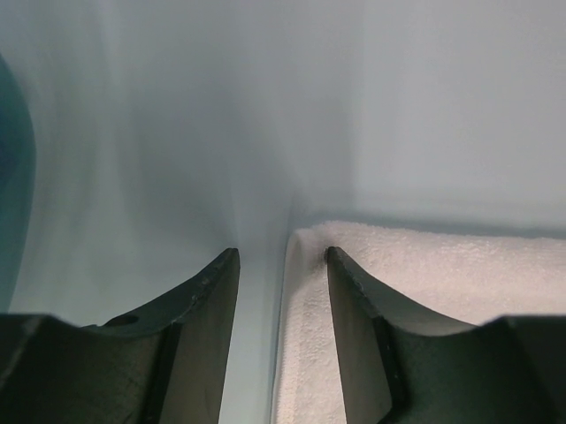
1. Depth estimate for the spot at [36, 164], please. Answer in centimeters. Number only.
14.6
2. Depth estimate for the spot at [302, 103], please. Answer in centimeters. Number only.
15.0
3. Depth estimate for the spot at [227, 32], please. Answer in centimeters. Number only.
14.1
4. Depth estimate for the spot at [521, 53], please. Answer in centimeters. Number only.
15.3
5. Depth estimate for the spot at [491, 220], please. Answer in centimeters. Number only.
16.8
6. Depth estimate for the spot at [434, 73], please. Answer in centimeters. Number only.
15.2
